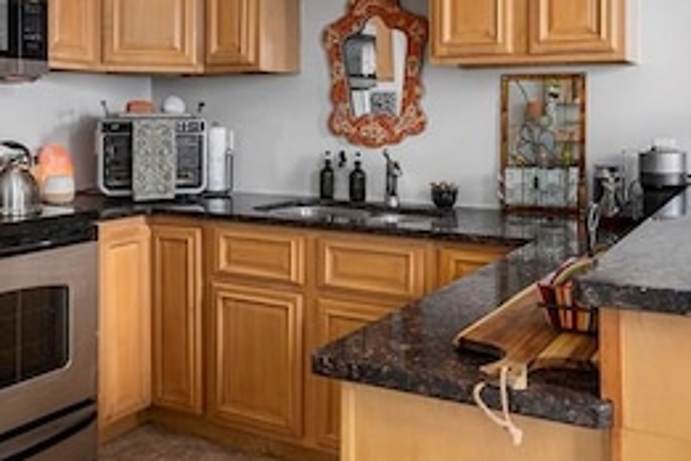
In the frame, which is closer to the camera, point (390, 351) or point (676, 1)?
point (390, 351)

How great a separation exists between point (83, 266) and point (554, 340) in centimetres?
202

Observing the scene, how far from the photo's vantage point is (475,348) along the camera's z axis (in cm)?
116

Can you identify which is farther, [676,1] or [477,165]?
[477,165]

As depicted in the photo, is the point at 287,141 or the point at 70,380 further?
the point at 287,141

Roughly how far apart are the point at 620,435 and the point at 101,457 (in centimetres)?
249

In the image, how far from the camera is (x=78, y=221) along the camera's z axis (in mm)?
2729

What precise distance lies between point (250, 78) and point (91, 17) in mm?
787

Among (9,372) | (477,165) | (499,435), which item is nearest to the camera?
(499,435)

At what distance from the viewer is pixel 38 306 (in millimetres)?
2638

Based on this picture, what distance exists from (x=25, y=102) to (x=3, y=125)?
15 centimetres

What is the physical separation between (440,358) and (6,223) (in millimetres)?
1838

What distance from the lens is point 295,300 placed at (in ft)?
9.43

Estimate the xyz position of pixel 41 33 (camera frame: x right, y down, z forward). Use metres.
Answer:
(-1.17, -0.77, 2.85)

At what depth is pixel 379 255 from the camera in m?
2.68

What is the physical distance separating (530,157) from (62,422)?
1962 millimetres

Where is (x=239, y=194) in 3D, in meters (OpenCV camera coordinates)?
(-0.50, -0.19, 3.61)

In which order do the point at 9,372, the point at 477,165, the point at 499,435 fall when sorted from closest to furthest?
the point at 499,435 < the point at 9,372 < the point at 477,165

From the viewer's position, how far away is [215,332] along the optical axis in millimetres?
3076

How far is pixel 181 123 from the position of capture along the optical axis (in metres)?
3.31

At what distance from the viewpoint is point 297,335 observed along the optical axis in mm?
2892

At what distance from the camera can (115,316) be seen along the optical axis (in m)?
3.03

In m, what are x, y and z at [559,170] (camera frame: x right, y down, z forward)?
(0.84, -0.24, 2.89)
